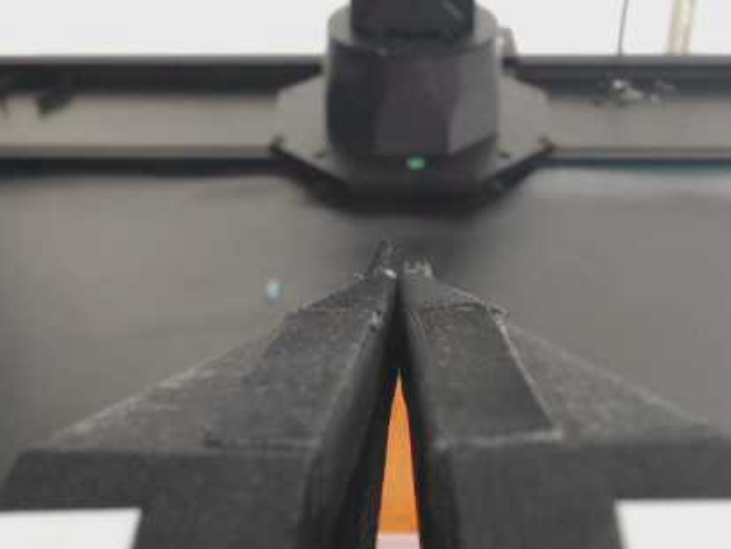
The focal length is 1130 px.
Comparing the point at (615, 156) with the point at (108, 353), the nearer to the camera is the point at (108, 353).
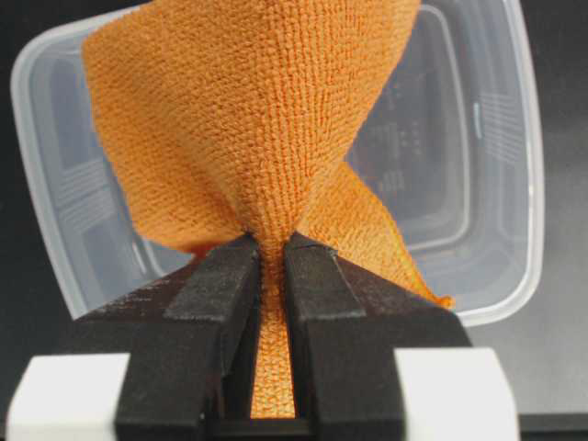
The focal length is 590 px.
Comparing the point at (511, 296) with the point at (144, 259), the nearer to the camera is the point at (511, 296).
